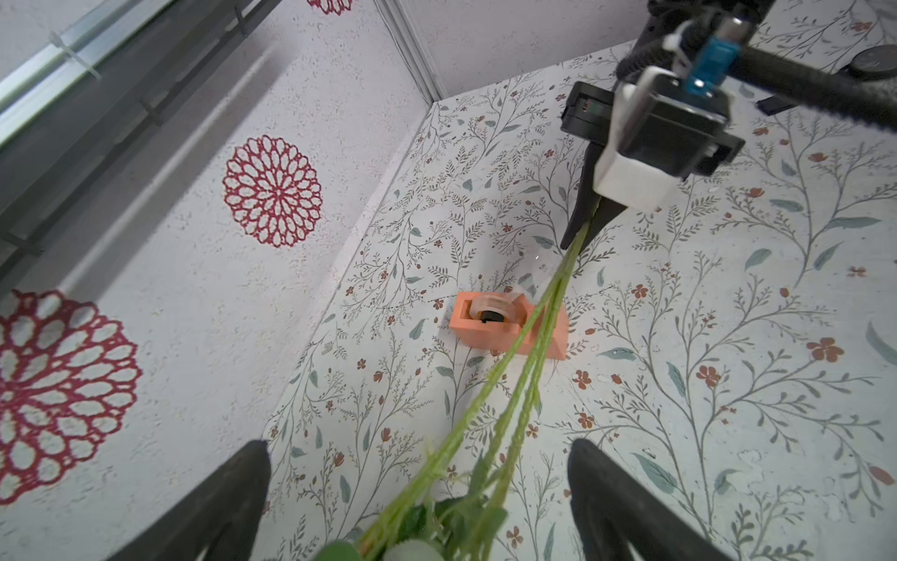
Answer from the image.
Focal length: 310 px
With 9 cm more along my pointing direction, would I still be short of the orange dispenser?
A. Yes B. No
A
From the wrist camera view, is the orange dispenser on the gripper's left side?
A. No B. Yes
A
